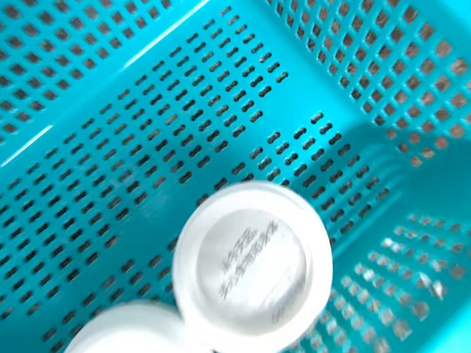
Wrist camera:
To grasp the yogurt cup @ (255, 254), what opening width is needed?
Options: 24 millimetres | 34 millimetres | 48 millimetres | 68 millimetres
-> 68 millimetres
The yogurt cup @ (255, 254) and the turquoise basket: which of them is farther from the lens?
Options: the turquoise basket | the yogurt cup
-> the turquoise basket
